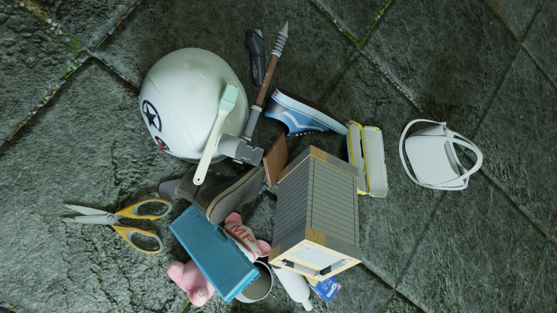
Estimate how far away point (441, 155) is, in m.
1.058
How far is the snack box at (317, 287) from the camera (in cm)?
100.7
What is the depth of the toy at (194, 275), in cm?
89.5
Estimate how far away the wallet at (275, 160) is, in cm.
96.9
